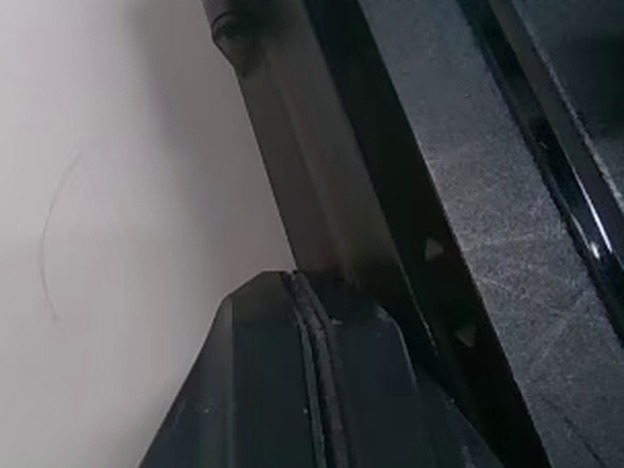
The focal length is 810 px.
Input: Please tell me whether the surface at [81, 35] or the surface at [471, 191] is farther from the camera.
Output: surface at [81, 35]
Input: The surface at [339, 388] — depth? (in cm) Digits only.
Output: 7.2
Input: Need the farther of the surface at [522, 393] and the surface at [105, 91] from the camera.
Output: surface at [105, 91]
Input: How far off is the surface at [220, 120] from whoever took this picture? (in cm) Digits only.
Output: 12.3
Input: Report the depth value at the surface at [360, 286]. (in cm) Digits only.
Output: 9.1
Input: Based on this photo, what's the distance between the surface at [105, 91] and the surface at [81, 35]? (in cm) Digits only.
Output: 1.1
